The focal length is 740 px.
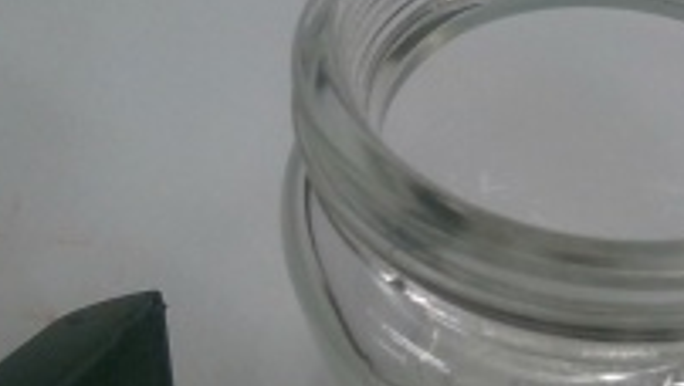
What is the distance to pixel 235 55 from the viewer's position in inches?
9.48

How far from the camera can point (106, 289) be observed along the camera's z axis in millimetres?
187

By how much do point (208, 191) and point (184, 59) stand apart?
58mm

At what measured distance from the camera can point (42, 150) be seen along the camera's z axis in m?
0.223

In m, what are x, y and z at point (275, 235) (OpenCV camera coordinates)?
(-0.016, 0.011, 0.190)

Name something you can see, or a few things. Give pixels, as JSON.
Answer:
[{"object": "glass jar", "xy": [611, 228]}]

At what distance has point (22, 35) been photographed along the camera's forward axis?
0.859 feet

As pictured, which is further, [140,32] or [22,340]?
[140,32]

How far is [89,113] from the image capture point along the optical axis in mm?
231

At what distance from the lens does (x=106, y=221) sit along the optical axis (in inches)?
7.93

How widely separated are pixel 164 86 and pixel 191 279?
75mm

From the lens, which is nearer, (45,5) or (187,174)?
(187,174)

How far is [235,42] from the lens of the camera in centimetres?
24.6

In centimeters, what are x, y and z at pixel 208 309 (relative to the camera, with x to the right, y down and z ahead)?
(-3.1, 2.8, 17.8)

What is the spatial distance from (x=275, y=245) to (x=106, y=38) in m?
0.107

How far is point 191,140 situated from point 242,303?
6.0 cm

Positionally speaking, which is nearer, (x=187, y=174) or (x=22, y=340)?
(x=22, y=340)

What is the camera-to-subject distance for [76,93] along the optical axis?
0.782 feet
